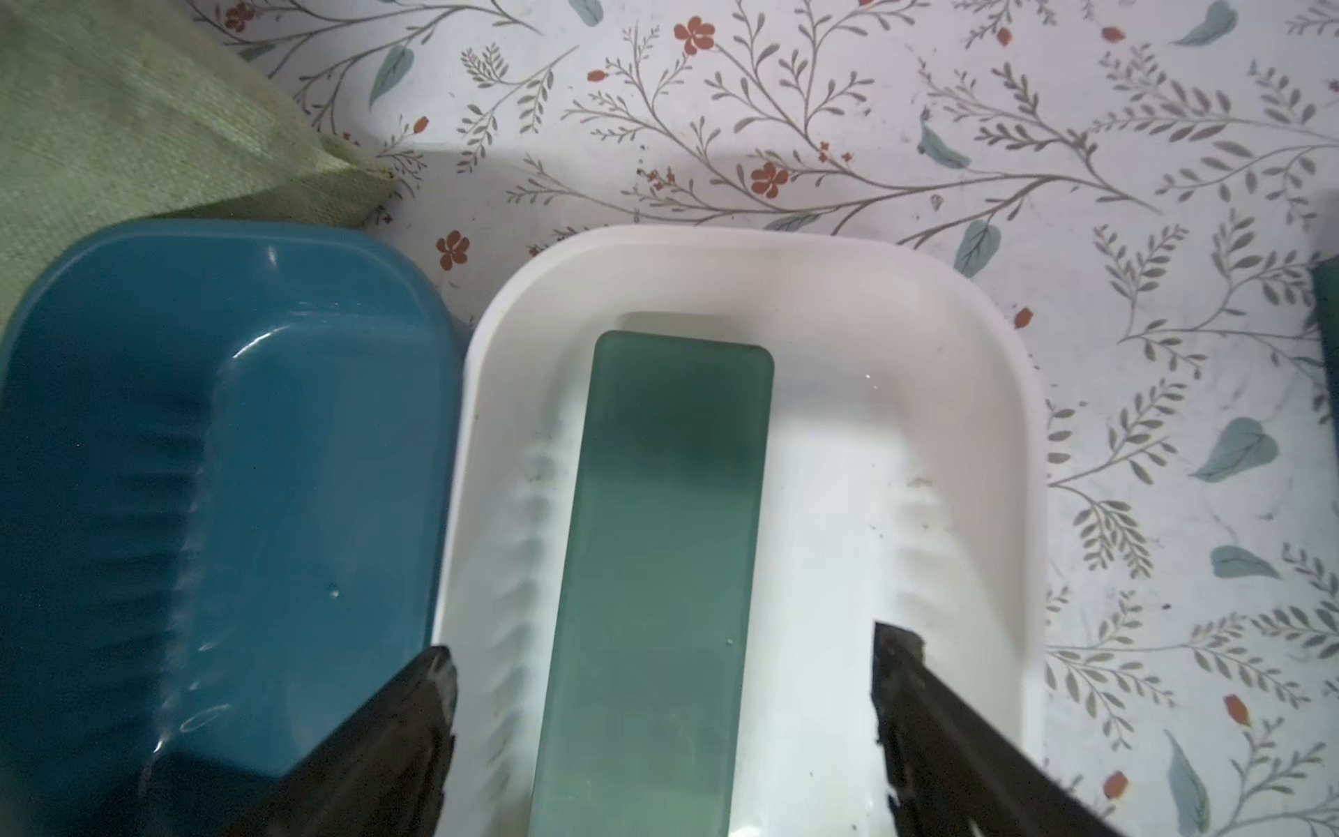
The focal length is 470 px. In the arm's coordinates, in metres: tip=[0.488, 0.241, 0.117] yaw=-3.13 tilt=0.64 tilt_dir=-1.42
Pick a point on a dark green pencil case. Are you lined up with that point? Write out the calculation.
Dark green pencil case: pixel (653, 566)
Going straight down, the gripper lands at: (687, 600)
Error right in the picture ≈ -0.012 m
Error up in the picture ≈ 0.011 m
Picture right, in the arm's axes = (cos(yaw), sin(yaw)) = (cos(-3.13), sin(-3.13)) = (-1.000, -0.012)
Picture up, in the arm's axes = (-sin(yaw), cos(yaw)) = (0.012, -1.000)
Move = error right · picture right + error up · picture up = -0.012 · (-1.000, -0.012) + 0.011 · (0.012, -1.000) = (0.012, -0.011) m
Goal = tip + move = (0.488, 0.241) + (0.012, -0.011) = (0.500, 0.230) m
Length of the move = √(0.012² + (-0.011)²) = 0.016 m
Lined up (within 0.02 m)? 0.016 < 0.02, so yes
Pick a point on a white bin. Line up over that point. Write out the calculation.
White bin: pixel (963, 434)
Going straight down, the gripper lands at: (687, 600)
Error right in the picture ≈ 0.092 m
Error up in the picture ≈ 0.054 m
Picture right, in the arm's axes = (cos(yaw), sin(yaw)) = (cos(-3.13), sin(-3.13)) = (-1.000, -0.012)
Picture up, in the arm's axes = (-sin(yaw), cos(yaw)) = (0.012, -1.000)
Move = error right · picture right + error up · picture up = 0.092 · (-1.000, -0.012) + 0.054 · (0.012, -1.000) = (-0.091, -0.055) m
Goal = tip + move = (0.488, 0.241) + (-0.091, -0.055) = (0.397, 0.186) m
Length of the move = √((-0.091)² + (-0.055)²) = 0.106 m
Lined up before the move (within 0.02 m)? 0.106 ≥ 0.02, so no
